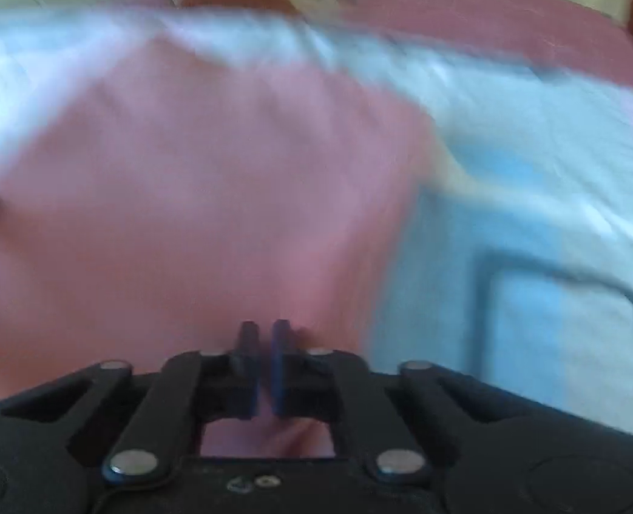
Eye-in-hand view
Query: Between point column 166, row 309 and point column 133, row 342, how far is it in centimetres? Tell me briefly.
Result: I get 2 cm.
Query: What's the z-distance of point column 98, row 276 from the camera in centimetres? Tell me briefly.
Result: Looks like 18 cm.
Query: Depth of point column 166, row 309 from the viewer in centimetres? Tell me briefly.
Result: That's 18 cm.
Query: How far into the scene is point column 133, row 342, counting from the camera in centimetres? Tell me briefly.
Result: It's 17 cm away.
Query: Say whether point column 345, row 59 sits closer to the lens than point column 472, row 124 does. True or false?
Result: False.
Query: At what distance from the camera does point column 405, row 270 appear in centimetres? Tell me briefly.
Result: Roughly 23 cm.
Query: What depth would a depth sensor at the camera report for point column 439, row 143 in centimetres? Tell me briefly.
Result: Approximately 29 cm.
